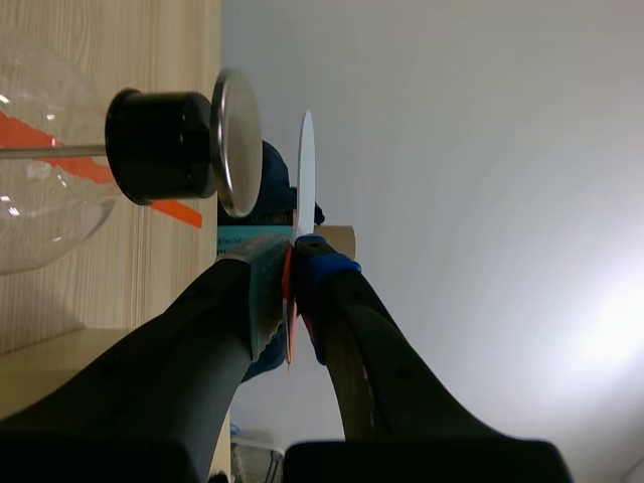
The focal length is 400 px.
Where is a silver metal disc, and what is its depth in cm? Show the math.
Location: (235, 123)
Opposite edges: (236, 70), (236, 216)
Apparent size = 216 − 70 = 146 px
Actual size ≈ 4.9 cm
Distance from the camera = focal length × actual size ÷ apparent size = 400 × 4.9 ÷ 146 = 13.4 cm
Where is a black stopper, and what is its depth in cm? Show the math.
Location: (157, 133)
Opposite edges: (156, 93), (161, 199)
Apparent size = √((161 − 156)² + (199 − 93)²) = 106 px
Actual size ≈ 3.4 cm
Distance from the camera = focal length × actual size ÷ apparent size = 400 × 3.4 ÷ 106 = 12.8 cm
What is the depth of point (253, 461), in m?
2.15
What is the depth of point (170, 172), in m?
0.12
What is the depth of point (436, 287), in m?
1.39
